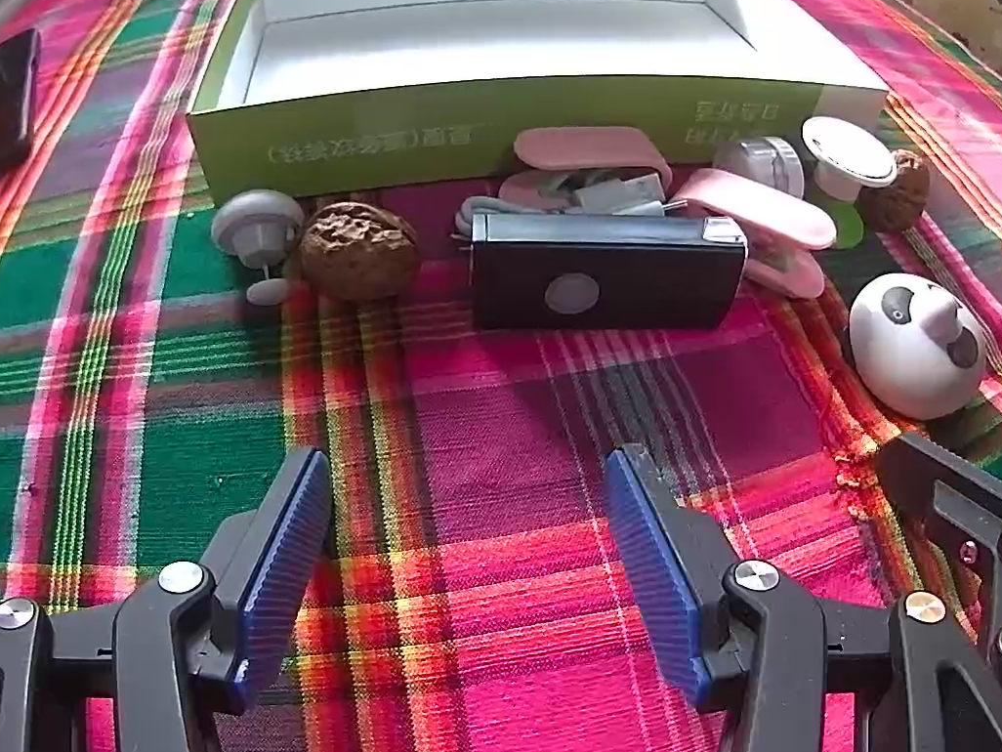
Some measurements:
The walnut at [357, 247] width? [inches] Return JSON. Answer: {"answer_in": 1.2}
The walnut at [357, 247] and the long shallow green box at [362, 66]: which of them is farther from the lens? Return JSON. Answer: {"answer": "long shallow green box"}
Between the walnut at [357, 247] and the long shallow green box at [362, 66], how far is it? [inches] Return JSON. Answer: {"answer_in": 4.8}
